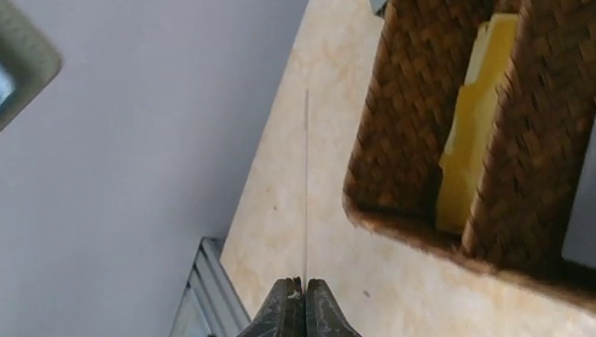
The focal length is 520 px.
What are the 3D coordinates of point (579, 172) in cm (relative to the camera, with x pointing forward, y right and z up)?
(24.6, 13.6, -0.2)

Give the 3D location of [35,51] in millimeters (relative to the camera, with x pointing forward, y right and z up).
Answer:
(150, -72, 32)

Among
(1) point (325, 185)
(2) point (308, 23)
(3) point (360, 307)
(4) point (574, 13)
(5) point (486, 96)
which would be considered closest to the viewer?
(4) point (574, 13)

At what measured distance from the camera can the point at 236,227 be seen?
2.004 feet

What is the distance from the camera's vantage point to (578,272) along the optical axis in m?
0.24

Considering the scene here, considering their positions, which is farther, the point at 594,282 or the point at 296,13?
the point at 296,13

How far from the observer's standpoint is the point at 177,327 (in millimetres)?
714

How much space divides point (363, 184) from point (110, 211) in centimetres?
41.1

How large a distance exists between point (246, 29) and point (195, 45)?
59mm

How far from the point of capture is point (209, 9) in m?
0.57

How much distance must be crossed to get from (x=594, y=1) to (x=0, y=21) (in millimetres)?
231

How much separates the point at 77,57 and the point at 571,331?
0.50 metres

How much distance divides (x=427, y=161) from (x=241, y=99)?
343 mm

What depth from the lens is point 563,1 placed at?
0.731ft

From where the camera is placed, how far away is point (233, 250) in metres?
0.60

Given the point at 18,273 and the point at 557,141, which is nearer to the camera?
the point at 557,141

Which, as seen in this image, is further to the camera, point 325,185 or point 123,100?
point 123,100

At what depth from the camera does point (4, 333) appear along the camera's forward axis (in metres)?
0.62

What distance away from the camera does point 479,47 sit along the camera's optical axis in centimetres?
31.3

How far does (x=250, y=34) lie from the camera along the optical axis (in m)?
0.60

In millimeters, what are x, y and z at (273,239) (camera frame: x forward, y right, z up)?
(524, -24, -72)

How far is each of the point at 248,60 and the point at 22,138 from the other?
0.826ft

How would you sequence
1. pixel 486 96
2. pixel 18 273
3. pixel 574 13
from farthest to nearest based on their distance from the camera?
pixel 18 273 → pixel 486 96 → pixel 574 13
